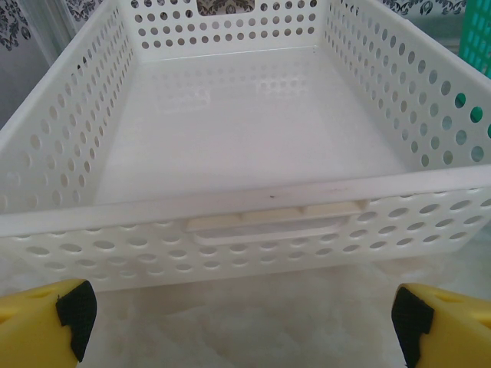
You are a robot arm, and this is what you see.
Which half of the frame is the worse place to drop a tool that must not touch the part of the teal basket at (x=474, y=51), right or left?
=> right
Suppose two copies of the white basket at (x=159, y=165) slid sideways at the same speed in opposite directions. Which way, right or left, is the one that exits the photo last going?
=> right
